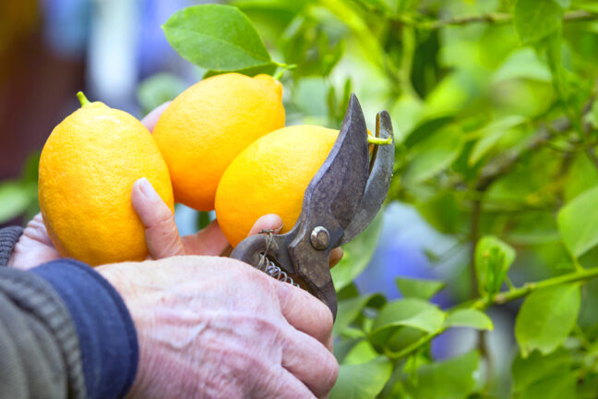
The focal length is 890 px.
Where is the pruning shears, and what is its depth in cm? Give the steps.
Position in the image: (328, 209)
Endpoints: (282, 279), (388, 113)
Size in the image = √((388 - 282)² + (279 - 113)²) = 197 px
Real size ≈ 9.8 cm
Distance = focal length · real size / size in the image = 890 · 9.8 / 197 = 44.3 cm
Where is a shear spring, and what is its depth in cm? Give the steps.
Position in the image: (272, 266)
Endpoints: (261, 230), (298, 287)
Size in the image = √((298 - 261)² + (287 - 230)²) = 68 px
Real size ≈ 3.5 cm
Distance = focal length · real size / size in the image = 890 · 3.5 / 68 = 45.8 cm
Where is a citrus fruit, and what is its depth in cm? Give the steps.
Position in the image: (98, 183)
Endpoints: (94, 264), (103, 103)
Size in the image = √((103 - 94)² + (264 - 103)²) = 161 px
Real size ≈ 8.0 cm
Distance = focal length · real size / size in the image = 890 · 8.0 / 161 = 44.2 cm
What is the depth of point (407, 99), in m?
0.660
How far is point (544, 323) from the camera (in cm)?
50.1
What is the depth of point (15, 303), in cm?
38.3
